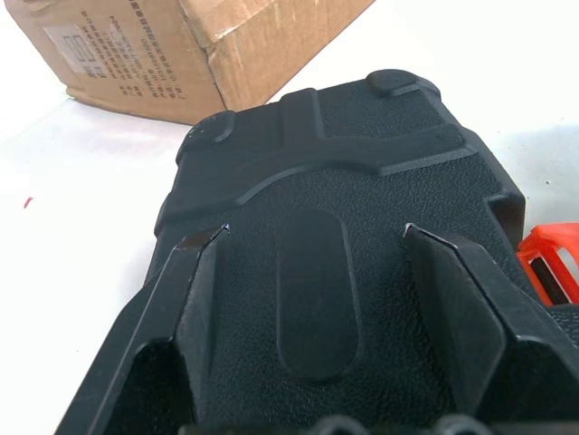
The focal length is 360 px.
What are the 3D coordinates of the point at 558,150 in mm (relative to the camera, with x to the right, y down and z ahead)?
(150, -38, 201)

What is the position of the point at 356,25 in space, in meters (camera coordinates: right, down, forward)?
(0.070, -0.205, 0.383)

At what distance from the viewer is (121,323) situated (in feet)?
0.209

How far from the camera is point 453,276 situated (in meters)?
0.074

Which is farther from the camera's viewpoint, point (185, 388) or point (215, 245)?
point (215, 245)

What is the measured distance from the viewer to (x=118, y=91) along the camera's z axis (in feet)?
1.200

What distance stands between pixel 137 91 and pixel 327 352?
13.41 inches

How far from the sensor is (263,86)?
0.313m

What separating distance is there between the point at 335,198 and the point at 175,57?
0.223 meters

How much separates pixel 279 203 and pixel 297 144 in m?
0.035

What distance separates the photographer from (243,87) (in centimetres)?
29.5

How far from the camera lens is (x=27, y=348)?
0.200 m

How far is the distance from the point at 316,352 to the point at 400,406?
22 millimetres

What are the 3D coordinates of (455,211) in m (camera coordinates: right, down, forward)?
(0.048, -0.002, 0.106)

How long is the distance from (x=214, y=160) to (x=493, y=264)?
0.417 feet

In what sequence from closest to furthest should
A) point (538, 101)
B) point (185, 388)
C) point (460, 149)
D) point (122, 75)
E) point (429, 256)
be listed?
point (185, 388) < point (429, 256) < point (460, 149) < point (538, 101) < point (122, 75)

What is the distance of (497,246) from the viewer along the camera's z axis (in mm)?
94

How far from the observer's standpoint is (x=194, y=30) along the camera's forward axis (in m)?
0.250

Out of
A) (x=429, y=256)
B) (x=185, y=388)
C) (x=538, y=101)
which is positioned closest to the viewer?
(x=185, y=388)

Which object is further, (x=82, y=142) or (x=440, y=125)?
(x=82, y=142)

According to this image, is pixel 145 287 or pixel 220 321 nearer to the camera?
pixel 145 287

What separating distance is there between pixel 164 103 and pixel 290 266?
28.3 cm

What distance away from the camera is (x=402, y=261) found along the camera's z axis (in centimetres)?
10.0
